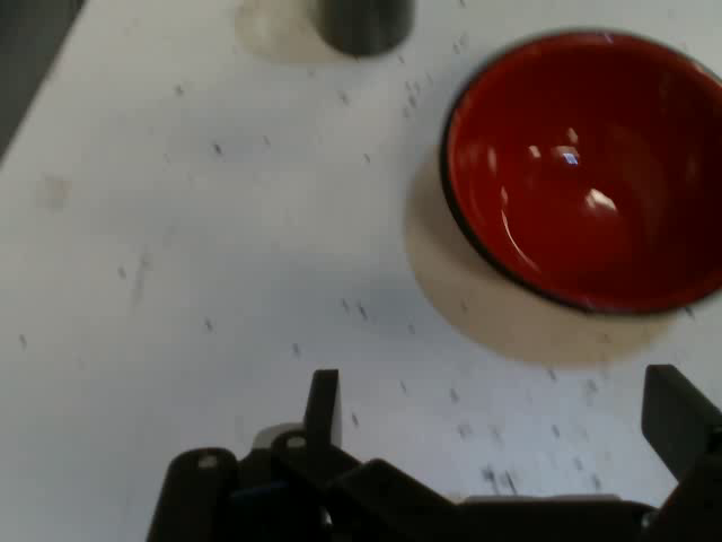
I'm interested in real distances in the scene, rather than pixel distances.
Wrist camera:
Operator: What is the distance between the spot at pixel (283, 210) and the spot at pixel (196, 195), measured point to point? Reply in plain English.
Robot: It's about 2.0 in.
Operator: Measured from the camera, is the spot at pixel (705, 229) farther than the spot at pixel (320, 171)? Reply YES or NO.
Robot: NO
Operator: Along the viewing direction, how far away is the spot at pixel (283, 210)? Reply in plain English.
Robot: 15.3 in.
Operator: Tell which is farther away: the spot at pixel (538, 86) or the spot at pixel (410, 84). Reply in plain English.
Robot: The spot at pixel (410, 84) is further.
